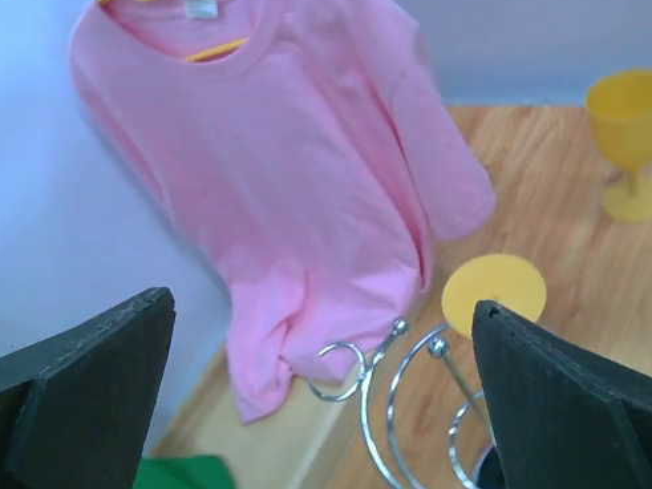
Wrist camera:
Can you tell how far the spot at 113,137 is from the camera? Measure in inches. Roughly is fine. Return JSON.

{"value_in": 24}

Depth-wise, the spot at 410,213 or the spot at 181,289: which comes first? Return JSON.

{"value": "spot at 410,213"}

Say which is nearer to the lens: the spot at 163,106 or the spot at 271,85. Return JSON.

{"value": "spot at 271,85"}

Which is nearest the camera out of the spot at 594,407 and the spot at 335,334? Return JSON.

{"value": "spot at 594,407"}

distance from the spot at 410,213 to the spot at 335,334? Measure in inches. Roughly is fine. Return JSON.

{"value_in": 8}

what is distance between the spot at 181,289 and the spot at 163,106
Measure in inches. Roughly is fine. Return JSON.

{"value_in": 12}

